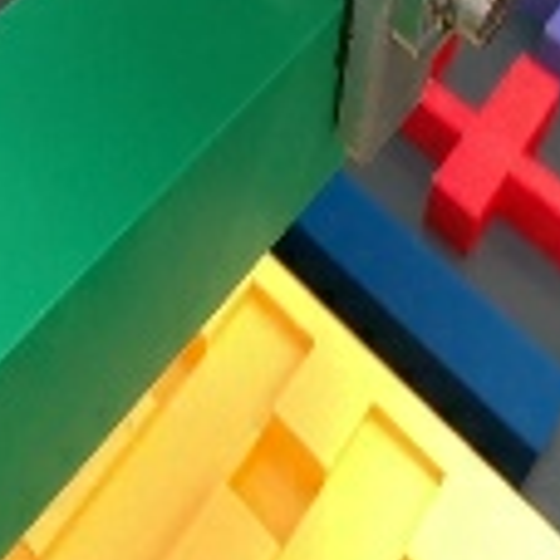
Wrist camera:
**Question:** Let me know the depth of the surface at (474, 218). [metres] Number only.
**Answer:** 0.433

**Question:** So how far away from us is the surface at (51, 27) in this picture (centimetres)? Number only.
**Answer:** 13.1

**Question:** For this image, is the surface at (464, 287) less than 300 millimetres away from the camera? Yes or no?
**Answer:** No

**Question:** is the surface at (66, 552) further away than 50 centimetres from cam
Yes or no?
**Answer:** No

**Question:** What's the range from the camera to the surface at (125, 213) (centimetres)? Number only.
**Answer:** 11.7

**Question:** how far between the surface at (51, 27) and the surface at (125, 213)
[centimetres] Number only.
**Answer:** 3.4

